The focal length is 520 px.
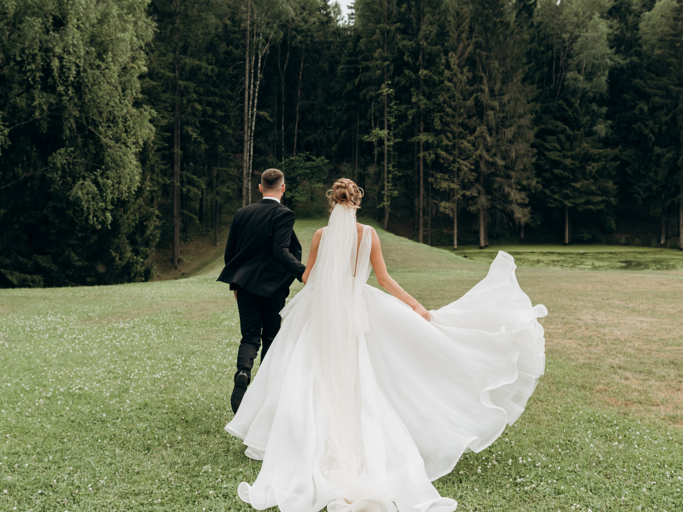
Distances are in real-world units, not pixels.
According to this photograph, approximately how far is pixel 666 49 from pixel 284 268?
179ft

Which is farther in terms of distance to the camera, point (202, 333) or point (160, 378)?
point (202, 333)

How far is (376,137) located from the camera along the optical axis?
4661 centimetres

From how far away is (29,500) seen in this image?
433cm

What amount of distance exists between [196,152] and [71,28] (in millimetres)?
18694

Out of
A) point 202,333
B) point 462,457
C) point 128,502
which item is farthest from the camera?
point 202,333

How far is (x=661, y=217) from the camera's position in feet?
166

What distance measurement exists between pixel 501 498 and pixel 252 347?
2.99 metres

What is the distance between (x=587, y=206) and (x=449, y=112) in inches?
629

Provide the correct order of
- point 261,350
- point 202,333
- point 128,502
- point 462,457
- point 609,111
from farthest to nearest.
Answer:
point 609,111 > point 202,333 > point 261,350 > point 462,457 > point 128,502

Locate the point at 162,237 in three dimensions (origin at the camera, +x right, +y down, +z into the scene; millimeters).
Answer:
(-14416, -1470, 42402)

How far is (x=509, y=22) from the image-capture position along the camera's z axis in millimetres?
45272

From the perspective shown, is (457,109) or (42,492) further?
(457,109)

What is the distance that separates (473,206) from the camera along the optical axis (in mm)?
45142

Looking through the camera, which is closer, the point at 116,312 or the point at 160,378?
the point at 160,378

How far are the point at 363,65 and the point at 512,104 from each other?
46.8ft

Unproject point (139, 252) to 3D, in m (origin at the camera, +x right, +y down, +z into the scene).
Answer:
(-11.88, -0.22, 30.95)

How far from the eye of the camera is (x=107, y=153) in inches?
996

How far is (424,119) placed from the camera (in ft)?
153

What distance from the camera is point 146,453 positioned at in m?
5.25

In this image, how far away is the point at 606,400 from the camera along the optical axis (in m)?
6.88

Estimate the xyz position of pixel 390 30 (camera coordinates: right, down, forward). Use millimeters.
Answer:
(4400, -20118, 46078)

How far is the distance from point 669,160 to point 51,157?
159 feet
